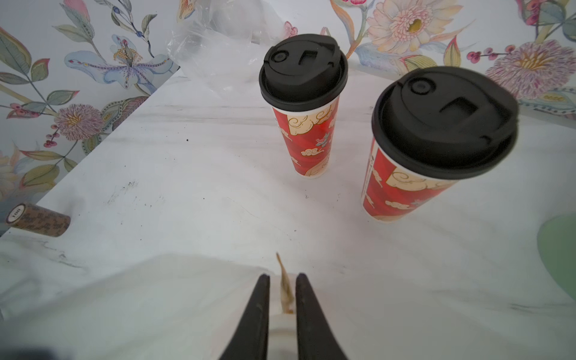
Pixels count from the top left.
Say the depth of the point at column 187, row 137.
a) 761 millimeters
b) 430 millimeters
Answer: b) 430 millimeters
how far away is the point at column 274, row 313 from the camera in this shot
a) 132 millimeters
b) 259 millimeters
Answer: b) 259 millimeters
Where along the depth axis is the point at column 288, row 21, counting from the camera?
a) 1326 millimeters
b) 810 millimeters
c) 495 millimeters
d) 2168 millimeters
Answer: c) 495 millimeters
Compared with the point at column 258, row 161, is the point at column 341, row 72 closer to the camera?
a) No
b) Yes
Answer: b) Yes
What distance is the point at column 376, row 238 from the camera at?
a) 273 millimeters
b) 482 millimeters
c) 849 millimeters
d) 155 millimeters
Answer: a) 273 millimeters
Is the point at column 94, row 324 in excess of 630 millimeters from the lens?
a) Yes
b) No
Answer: b) No
